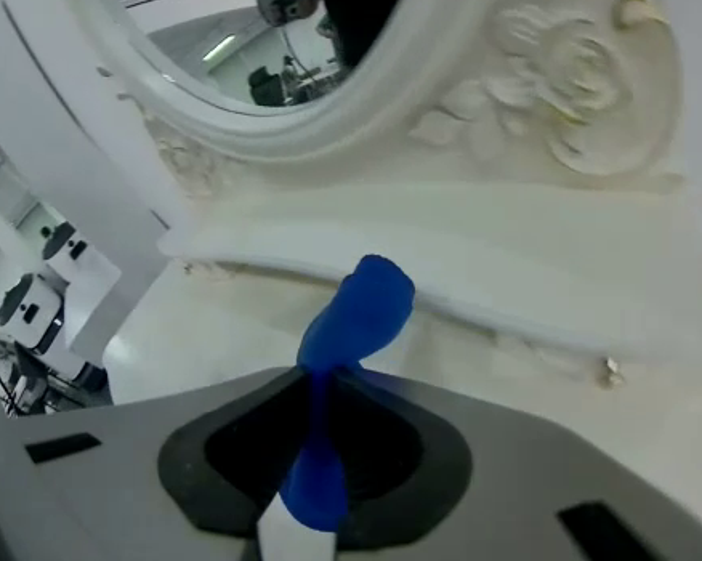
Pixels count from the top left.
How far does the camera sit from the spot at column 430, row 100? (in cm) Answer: 15.9
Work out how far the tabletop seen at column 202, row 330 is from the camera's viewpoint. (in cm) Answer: 34.4
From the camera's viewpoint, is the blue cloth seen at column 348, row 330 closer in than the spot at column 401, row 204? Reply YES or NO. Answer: YES
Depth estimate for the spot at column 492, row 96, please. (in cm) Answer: 13.9
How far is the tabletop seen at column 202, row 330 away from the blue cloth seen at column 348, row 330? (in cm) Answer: 33.3
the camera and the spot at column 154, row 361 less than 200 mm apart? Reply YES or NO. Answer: NO
